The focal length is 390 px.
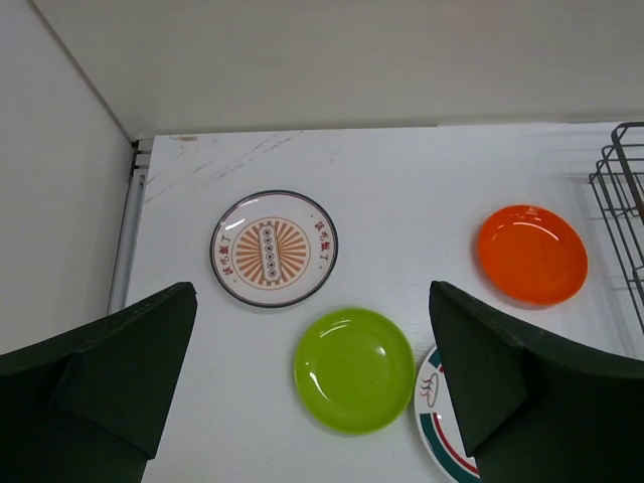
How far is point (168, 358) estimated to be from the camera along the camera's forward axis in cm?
12.2

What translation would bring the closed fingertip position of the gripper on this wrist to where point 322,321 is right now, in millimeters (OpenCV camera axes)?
(3, 81, 364)

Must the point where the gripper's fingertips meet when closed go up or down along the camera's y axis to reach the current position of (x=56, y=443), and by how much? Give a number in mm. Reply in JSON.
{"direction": "down", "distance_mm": 20}

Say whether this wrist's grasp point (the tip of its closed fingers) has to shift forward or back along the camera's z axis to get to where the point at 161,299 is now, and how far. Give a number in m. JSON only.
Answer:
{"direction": "back", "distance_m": 0.028}

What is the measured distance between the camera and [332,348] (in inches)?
19.83

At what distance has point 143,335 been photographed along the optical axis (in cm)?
10.6

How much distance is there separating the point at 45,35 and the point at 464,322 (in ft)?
1.931

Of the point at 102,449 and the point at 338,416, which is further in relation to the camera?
the point at 338,416

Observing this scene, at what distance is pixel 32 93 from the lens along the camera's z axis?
1.456 ft

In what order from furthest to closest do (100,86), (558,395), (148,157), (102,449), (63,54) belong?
(148,157), (100,86), (63,54), (102,449), (558,395)

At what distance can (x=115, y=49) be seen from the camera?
503 mm

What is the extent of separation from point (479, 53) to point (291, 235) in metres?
0.362

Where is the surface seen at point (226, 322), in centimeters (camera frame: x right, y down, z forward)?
(-13.1, 10.0, 52.4)

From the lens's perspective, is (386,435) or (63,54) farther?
(63,54)

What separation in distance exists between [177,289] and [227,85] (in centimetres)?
50.7

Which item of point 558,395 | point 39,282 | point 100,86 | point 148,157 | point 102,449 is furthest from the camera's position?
point 148,157

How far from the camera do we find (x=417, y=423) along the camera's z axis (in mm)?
464

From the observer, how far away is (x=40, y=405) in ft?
0.225

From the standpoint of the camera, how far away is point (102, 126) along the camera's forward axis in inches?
22.99

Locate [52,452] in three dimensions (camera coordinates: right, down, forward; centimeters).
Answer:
(-5.1, 3.8, 7.2)

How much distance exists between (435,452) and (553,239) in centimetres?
33.9

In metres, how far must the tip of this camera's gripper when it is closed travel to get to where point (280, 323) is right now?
0.387

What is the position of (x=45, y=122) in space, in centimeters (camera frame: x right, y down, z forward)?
(-33.2, -14.9, 46.3)

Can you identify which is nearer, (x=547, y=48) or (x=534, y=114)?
(x=547, y=48)

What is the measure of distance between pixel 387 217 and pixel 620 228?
0.344 metres

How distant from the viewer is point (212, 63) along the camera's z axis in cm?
53.1

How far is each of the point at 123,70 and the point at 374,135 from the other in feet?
1.249
